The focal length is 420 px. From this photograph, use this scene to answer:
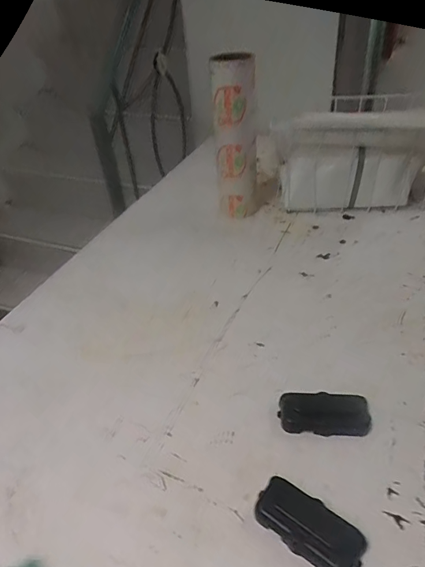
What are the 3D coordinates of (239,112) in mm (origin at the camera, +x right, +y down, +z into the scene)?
(51, -320, 790)

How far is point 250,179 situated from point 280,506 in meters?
0.636

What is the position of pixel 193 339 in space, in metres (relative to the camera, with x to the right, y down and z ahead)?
(-0.031, 0.088, 0.668)

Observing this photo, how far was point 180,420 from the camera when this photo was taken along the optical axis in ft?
1.769

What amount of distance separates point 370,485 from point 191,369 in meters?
0.270

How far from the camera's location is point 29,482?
493 mm

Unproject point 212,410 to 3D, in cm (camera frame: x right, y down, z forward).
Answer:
(0.0, 16.6, 55.1)

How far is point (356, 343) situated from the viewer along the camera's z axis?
627 millimetres

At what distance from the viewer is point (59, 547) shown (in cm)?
43.0

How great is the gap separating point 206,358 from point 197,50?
102.1 cm

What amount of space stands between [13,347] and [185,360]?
0.939 ft

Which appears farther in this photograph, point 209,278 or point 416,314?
point 209,278

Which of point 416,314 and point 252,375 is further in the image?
point 416,314

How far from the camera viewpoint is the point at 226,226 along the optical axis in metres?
0.879

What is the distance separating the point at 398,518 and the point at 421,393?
170 millimetres

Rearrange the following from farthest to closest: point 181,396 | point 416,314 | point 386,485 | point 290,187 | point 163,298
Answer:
point 290,187 → point 163,298 → point 416,314 → point 181,396 → point 386,485

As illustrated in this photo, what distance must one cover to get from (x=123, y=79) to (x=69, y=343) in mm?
736

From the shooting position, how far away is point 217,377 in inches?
23.17

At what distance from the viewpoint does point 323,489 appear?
0.453 meters

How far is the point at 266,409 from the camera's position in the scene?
0.547m

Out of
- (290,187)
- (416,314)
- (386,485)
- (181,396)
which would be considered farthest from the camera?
(290,187)

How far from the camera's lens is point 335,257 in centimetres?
77.8
